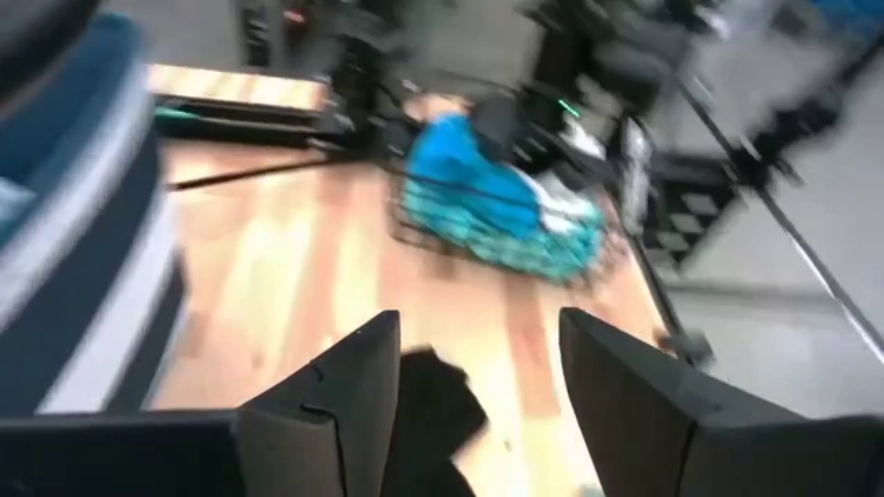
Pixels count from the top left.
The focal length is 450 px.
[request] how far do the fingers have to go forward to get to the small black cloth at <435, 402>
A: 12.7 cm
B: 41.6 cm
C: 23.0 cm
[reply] C
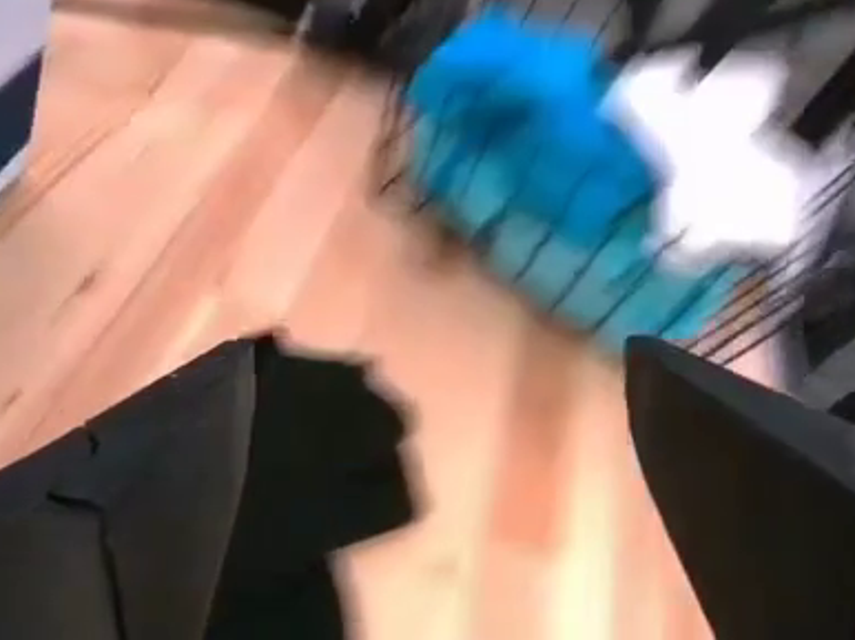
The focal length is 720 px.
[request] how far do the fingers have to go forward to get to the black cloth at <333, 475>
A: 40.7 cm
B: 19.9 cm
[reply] B
